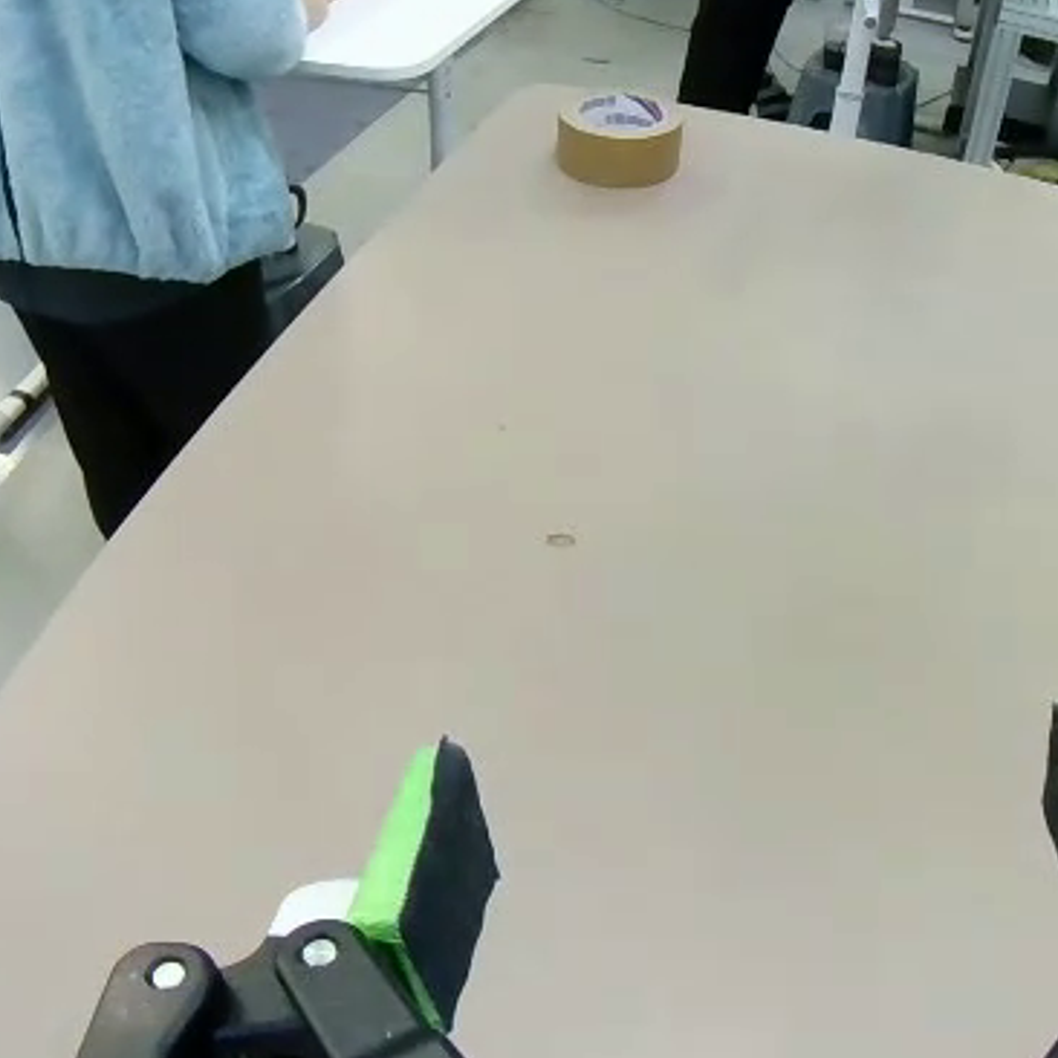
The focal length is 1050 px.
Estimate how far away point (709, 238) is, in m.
0.81
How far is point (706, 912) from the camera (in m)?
0.42
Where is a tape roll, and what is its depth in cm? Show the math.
Location: (622, 137)
Endpoints: (555, 134), (681, 147)
Apparent span = sqrt((681 - 555)^2 + (147 - 134)^2) = 127 px
Real span: about 10.6 cm
Depth = focal length * real span / apparent span = 1050 * 10.6 / 127 = 87.6 cm
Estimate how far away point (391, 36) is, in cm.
113.2
